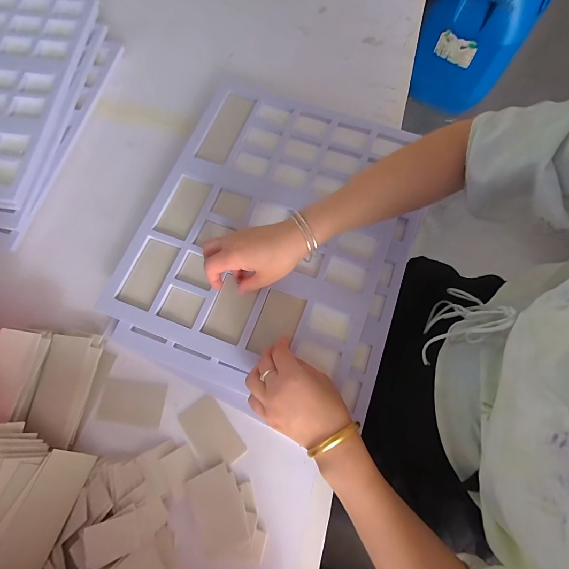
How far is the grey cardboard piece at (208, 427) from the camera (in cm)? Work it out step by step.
Opposite edges: (191, 403), (231, 465)
Real size ≈ 9.5 cm
Size in the image = √((231 - 191)² + (465 - 403)²) = 74 px
Focal length ≈ 320 px
Distance from the camera = focal length × real size / size in the image = 320 × 9.5 / 74 = 41.1 cm
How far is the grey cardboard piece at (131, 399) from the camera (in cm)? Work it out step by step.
Opposite edges: (102, 396), (163, 407)
Real size ≈ 8.6 cm
Size in the image = √((163 - 102)² + (407 - 396)²) = 62 px
Distance from the camera = focal length × real size / size in the image = 320 × 8.6 / 62 = 44.4 cm
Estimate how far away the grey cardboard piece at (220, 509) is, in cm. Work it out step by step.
Opposite edges: (207, 470), (234, 551)
Real size ≈ 10.5 cm
Size in the image = √((234 - 207)² + (551 - 470)²) = 85 px
Distance from the camera = focal length × real size / size in the image = 320 × 10.5 / 85 = 39.5 cm
